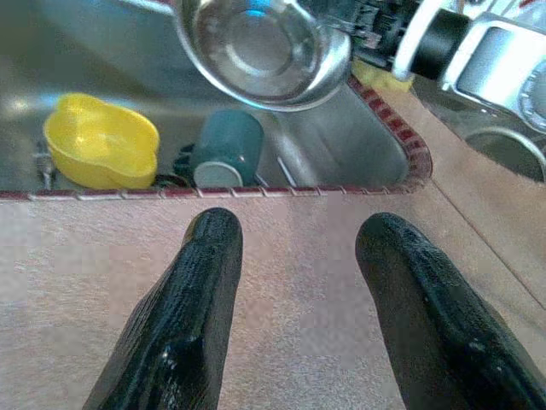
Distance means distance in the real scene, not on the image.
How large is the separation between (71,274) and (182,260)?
3.47 inches

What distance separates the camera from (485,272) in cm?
21.9

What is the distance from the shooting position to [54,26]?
14.87 inches

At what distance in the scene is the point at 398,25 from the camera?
247mm

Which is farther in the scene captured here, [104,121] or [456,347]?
[104,121]

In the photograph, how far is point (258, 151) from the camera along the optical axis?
41.6cm

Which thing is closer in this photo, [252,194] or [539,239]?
[252,194]

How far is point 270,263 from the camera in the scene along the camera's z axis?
171 millimetres

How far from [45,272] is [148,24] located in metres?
0.372

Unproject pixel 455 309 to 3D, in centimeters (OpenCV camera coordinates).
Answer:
(3.4, 1.9, 6.3)

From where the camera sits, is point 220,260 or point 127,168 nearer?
point 220,260

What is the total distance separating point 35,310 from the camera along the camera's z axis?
124 mm

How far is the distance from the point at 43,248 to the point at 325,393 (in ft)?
0.425

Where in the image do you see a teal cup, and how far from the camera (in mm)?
[223, 151], 382 mm

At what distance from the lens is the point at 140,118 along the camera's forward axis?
0.386 m

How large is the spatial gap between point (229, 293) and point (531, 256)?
10.21 inches

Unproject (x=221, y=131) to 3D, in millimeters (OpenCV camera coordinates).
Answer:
(-62, -87, 401)

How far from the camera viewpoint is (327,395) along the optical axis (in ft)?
0.442
